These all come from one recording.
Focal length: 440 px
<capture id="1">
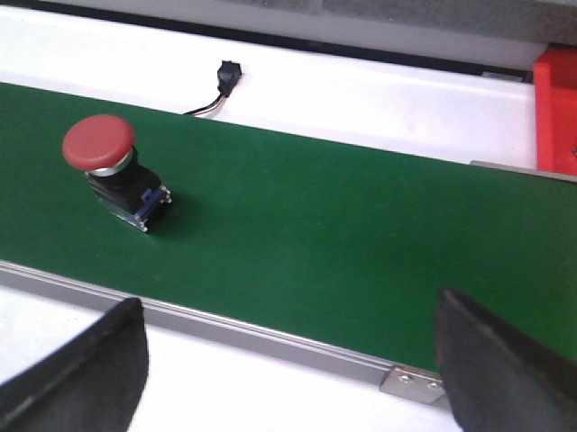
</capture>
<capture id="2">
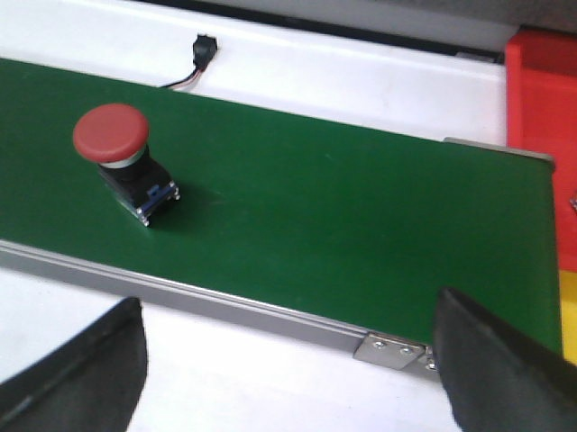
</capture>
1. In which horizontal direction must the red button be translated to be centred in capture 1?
right
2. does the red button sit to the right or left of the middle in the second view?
left
